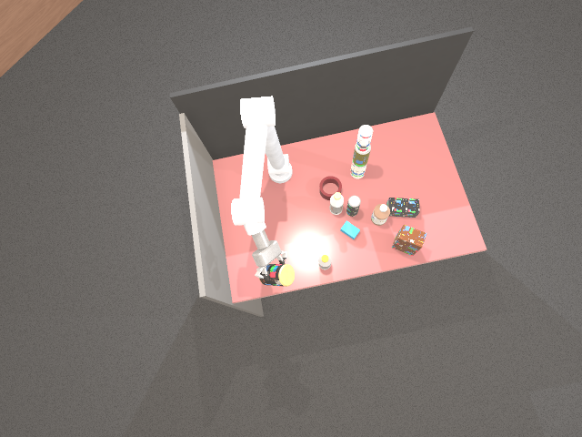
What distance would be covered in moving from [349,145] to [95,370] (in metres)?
2.161

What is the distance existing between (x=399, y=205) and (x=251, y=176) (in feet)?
2.485

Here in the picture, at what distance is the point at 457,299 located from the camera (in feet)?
7.682

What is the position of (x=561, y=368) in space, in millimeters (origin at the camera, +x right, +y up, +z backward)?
(1616, -894, -2175)

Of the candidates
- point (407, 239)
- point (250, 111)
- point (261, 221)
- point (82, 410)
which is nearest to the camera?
point (250, 111)

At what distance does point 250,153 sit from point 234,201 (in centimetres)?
16.6

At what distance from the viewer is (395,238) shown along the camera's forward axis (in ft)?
5.215

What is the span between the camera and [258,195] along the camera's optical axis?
3.768 ft

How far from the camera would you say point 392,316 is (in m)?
2.343

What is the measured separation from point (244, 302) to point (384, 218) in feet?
2.690

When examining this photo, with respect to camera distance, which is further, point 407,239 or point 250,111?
point 407,239

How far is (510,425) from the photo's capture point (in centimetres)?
210.6

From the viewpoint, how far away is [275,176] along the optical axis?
5.608ft

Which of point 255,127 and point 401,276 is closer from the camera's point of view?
point 255,127

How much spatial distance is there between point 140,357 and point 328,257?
1628 millimetres

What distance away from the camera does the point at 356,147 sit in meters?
1.466

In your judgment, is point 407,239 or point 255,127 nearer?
point 255,127

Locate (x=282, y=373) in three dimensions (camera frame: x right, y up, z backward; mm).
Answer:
(-54, -976, -2291)

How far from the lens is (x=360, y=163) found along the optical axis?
1.559 m

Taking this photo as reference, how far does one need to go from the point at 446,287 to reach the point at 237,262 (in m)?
1.473

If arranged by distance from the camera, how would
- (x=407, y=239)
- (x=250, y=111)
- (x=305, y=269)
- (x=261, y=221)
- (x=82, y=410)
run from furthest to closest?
(x=82, y=410), (x=305, y=269), (x=407, y=239), (x=261, y=221), (x=250, y=111)

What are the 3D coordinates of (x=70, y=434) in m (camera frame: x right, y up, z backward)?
(-1.383, -1.354, -2.282)

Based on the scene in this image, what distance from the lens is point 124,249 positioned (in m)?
2.633
